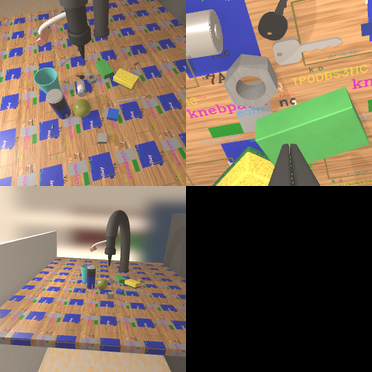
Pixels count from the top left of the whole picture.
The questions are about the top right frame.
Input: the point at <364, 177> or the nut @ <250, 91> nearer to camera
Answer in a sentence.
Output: For the point at <364, 177> versus the nut @ <250, 91>, closer to the camera is the nut @ <250, 91>.
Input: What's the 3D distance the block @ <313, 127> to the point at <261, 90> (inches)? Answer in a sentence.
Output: Measured point to point, the block @ <313, 127> and the point at <261, 90> are 2.1 in apart.
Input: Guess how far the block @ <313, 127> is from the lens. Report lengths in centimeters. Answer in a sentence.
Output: Seen from the camera, the block @ <313, 127> lies at a depth of 24.6 cm.
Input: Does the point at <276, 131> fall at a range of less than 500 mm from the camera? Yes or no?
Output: Yes
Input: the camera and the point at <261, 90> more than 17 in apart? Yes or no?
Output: No
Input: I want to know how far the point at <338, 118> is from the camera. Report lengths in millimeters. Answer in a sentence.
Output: Looking through the camera, the point at <338, 118> is about 239 mm away.
